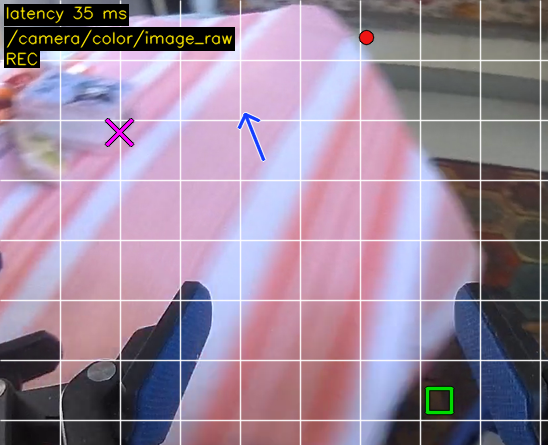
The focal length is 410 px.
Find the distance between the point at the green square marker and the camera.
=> 557 millimeters
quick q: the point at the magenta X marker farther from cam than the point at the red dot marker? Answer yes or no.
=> no
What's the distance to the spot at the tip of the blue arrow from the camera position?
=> 270 millimeters
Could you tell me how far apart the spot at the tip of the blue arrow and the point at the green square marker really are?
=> 529 millimeters
